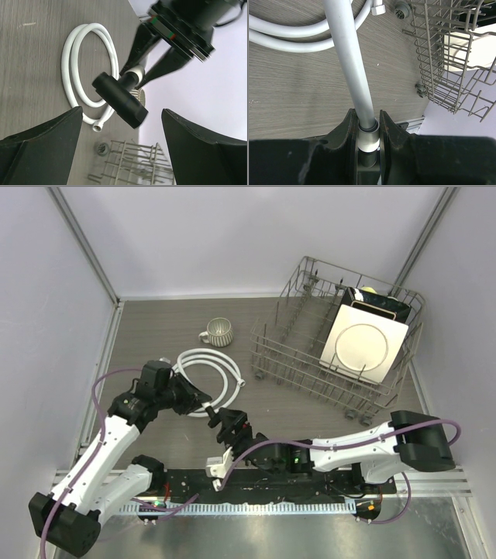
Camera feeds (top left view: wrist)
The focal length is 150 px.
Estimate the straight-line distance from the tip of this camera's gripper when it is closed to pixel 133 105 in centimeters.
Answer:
1.4

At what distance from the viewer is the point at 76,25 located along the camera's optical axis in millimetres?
341

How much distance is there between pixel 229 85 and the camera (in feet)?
2.160

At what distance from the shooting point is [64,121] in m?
0.104

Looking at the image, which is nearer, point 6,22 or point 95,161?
point 6,22

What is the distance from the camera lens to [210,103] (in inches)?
26.83

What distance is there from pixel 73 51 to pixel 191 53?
23.4 centimetres

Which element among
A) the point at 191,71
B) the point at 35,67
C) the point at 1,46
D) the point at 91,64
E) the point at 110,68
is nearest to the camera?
the point at 1,46

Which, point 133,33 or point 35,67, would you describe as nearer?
point 35,67

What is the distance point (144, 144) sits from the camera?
2.558ft

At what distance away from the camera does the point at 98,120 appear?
15.54 inches

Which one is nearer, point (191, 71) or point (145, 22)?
point (145, 22)

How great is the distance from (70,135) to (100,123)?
0.269m

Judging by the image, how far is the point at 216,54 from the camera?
69.1 cm

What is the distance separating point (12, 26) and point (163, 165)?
2.508 feet

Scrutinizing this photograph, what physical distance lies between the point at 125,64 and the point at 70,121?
11.2 centimetres

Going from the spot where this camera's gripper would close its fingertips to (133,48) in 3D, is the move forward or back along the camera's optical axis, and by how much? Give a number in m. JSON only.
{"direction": "forward", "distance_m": 0.033}

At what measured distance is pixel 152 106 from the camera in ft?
2.575

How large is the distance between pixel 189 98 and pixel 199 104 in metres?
0.051

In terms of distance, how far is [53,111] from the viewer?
28.3cm

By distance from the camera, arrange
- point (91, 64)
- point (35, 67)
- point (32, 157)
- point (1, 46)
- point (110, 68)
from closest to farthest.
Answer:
point (32, 157) < point (1, 46) < point (35, 67) < point (91, 64) < point (110, 68)

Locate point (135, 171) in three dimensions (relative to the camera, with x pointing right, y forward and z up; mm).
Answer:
(54, 698, -370)

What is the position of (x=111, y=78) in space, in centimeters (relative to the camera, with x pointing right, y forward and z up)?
(-1.2, 15.2, 1.4)

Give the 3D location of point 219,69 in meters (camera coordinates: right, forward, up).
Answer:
(0.433, 0.680, 0.103)

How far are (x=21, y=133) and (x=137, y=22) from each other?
76.3cm

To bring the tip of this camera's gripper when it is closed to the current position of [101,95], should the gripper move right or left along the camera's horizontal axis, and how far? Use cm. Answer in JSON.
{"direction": "left", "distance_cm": 2.0}

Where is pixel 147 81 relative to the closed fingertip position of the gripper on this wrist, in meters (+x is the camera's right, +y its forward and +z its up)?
(0.034, 0.049, 0.033)
